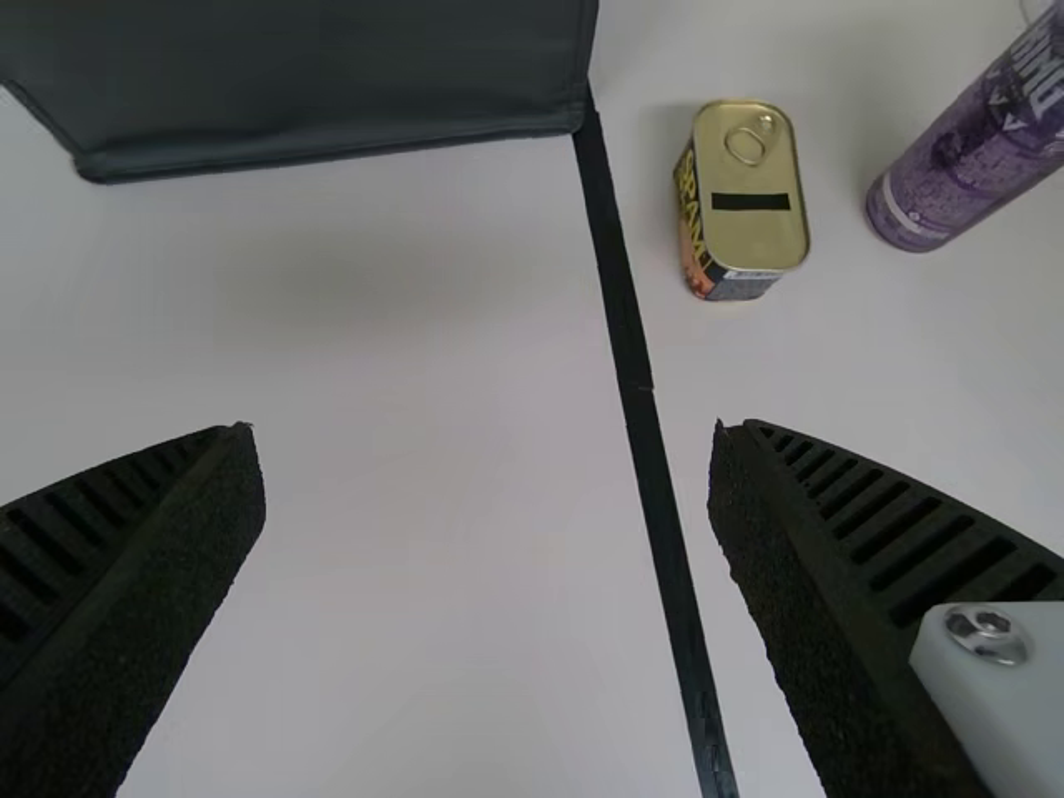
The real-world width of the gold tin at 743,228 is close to 6.3cm.
